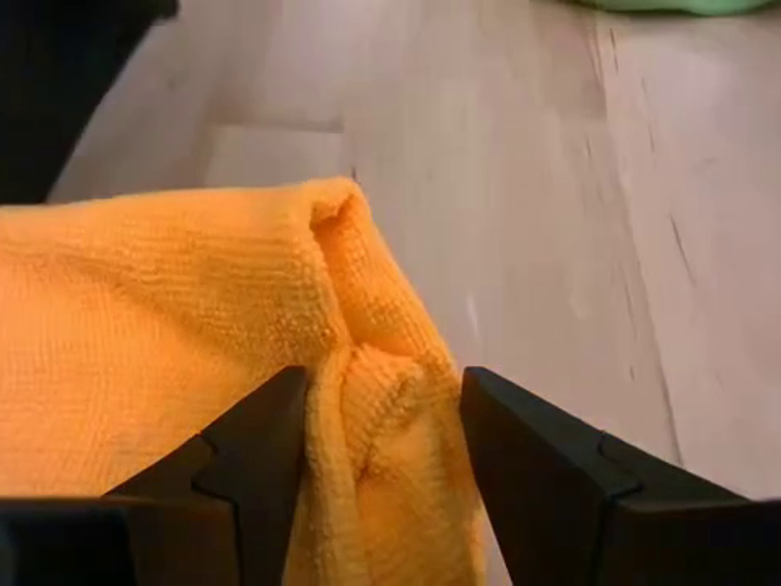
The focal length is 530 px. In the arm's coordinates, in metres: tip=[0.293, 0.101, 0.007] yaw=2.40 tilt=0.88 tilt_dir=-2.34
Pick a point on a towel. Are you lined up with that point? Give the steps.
Towel: at (113, 311)
Where the gripper would land, going straight down: (392, 385)
Error right in the picture ≈ -0.063 m
Error up in the picture ≈ 0.018 m
Picture right, in the arm's axes = (cos(yaw), sin(yaw)) = (cos(2.40), sin(2.40)) = (-0.737, 0.675)
Picture up, in the arm's axes = (-sin(yaw), cos(yaw)) = (-0.675, -0.737)
Move = error right × picture right + error up × picture up = -0.063 × (-0.737, 0.675) + 0.018 × (-0.675, -0.737) = (0.034, -0.056) m
New position = tip + move = (0.293, 0.101) + (0.034, -0.056) = (0.327, 0.045) m
Distance to move = √(0.034² + (-0.056)²) = 0.066 m
Lined up (within 0.02 m)? 0.066 ≥ 0.02, so no
